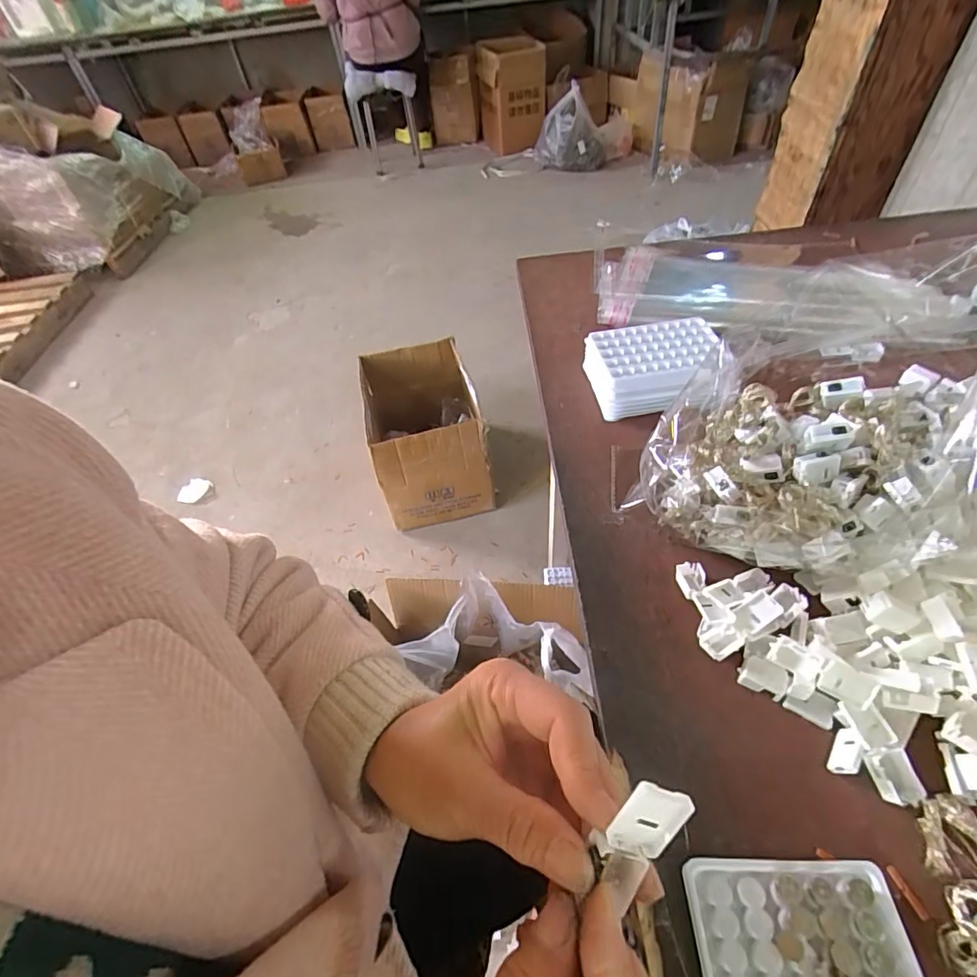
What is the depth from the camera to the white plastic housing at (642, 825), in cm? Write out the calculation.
Edges: (665, 789), (601, 857)
True span across the line of sight ≈ 3.2 cm
Apparent span = √((665 − 601)² + (857 − 789)²) = 93 px
Focal length ≈ 500 px
Distance = focal length × true span ÷ apparent span = 500 × 3.2 ÷ 93 = 17.2 cm
